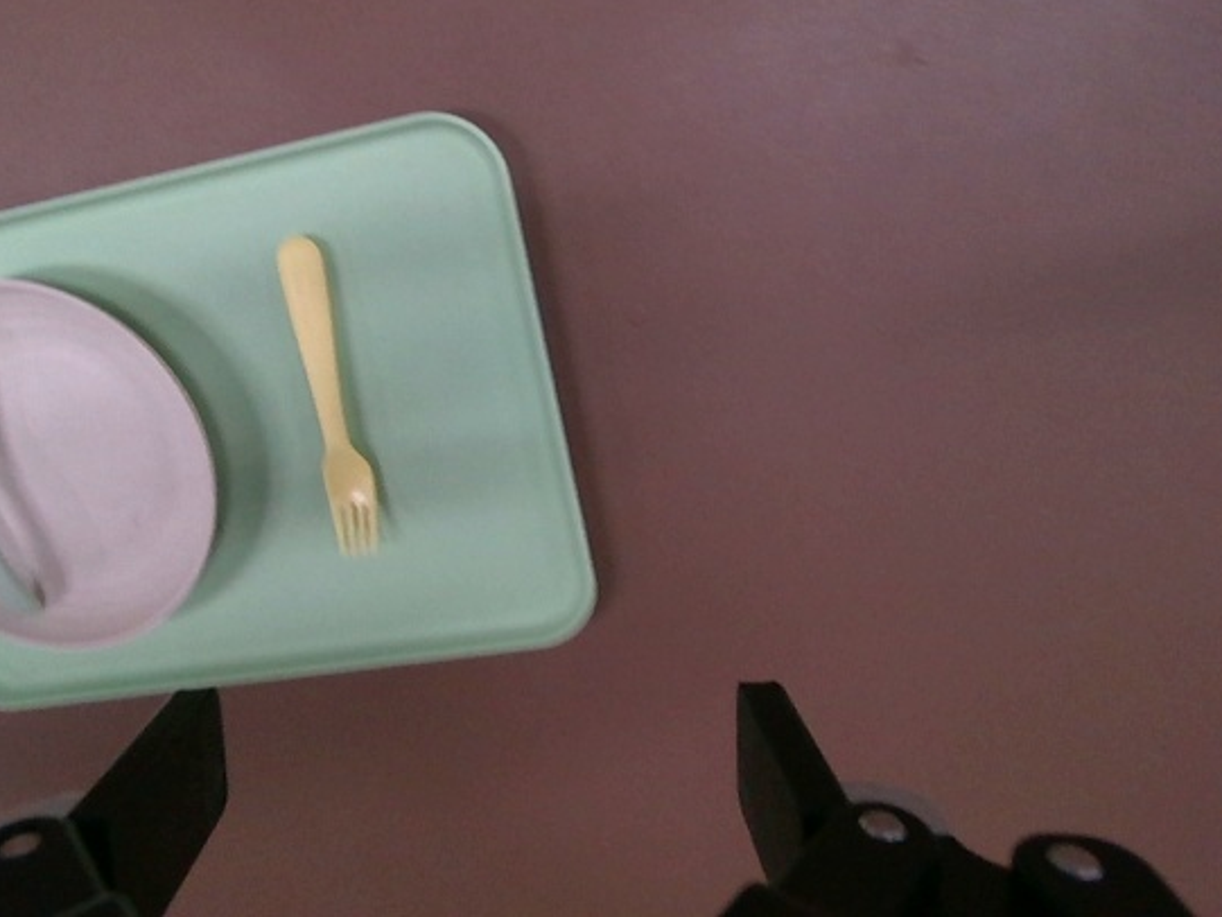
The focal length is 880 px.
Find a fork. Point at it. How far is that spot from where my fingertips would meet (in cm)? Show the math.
Where the fingertips would meet: at (481, 696), depth ≈ 16.4 cm
Fork: at (326, 387), depth ≈ 42.7 cm
Forward = object depth - fingertip depth = 42.7 - 16.4 = 26.3 cm
Right of the fingertips ≈ -9.3 cm
Down from the fingertips ≈ -5.5 cm
Distance = √(forward² + right² + down²) = √(26.3² + (-9.3)² + (-5.5)²) = 28.4 cm
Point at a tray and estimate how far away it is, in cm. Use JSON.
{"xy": [468, 285], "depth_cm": 40.8}
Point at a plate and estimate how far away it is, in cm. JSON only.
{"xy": [93, 488], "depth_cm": 45.6}
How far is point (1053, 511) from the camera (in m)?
0.406
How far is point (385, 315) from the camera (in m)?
0.416
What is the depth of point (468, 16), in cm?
37.8
